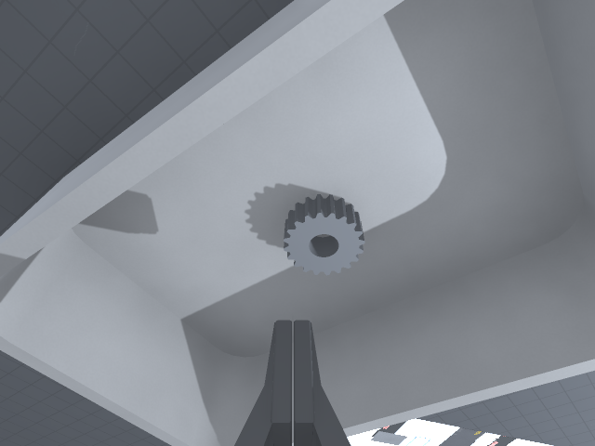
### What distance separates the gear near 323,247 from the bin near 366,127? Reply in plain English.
Roughly 5.5 centimetres in a straight line.

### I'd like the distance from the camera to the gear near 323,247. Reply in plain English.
The camera is 16.6 centimetres from the gear near 323,247.

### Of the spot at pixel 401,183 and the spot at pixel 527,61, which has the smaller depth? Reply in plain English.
The spot at pixel 527,61 is in front.

